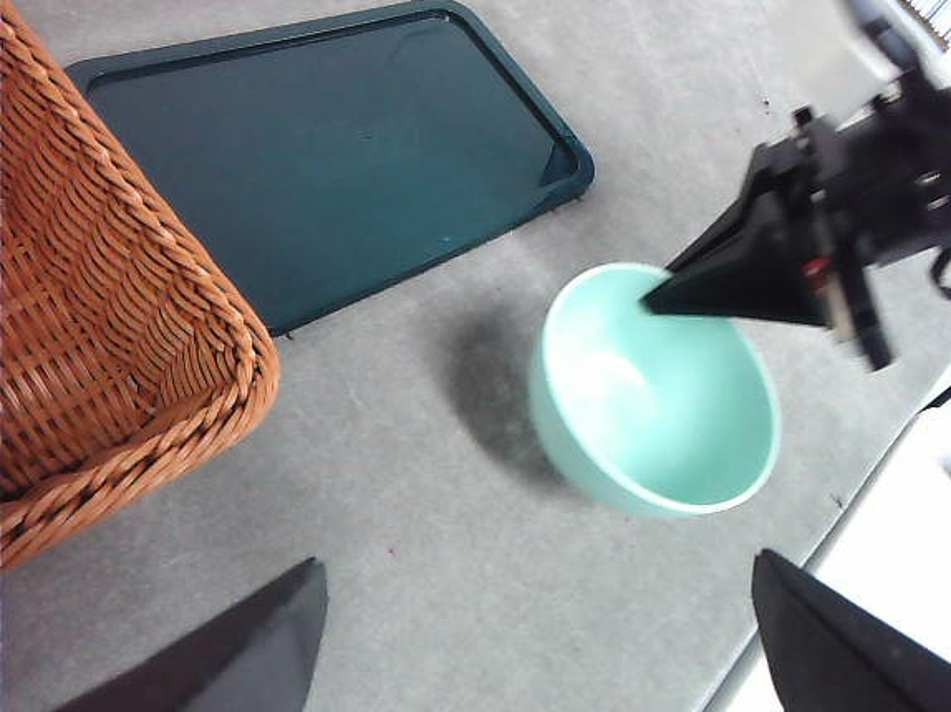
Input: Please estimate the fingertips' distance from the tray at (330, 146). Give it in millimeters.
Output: Around 345 mm, I'd say.
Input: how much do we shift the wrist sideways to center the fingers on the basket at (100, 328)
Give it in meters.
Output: Should be 0.177 m left.
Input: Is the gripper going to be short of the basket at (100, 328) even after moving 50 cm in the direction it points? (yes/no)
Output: No
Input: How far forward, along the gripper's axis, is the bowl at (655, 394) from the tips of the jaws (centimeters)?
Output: Estimated 26.4 cm.
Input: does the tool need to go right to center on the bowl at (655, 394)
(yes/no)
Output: Yes
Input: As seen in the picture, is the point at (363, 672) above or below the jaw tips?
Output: The point at (363, 672) appears below the jaw tips in the picture.
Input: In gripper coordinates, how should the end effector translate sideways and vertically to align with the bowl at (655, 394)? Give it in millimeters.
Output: Move the gripper 58 mm right and 67 mm down.
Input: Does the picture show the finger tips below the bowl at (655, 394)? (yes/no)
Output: Yes.
